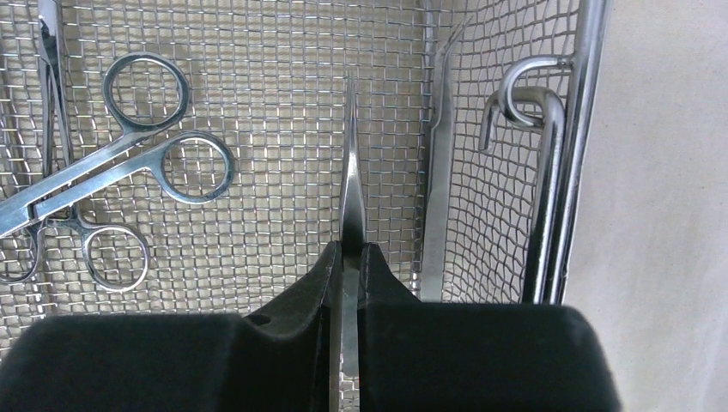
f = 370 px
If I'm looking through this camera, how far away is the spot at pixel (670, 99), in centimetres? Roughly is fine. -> 16
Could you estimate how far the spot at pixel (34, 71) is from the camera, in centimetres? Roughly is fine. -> 13
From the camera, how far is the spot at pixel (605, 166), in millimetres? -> 167
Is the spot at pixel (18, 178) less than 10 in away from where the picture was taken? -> Yes
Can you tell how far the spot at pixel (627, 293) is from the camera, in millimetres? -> 186
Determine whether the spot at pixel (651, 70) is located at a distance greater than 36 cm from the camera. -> No
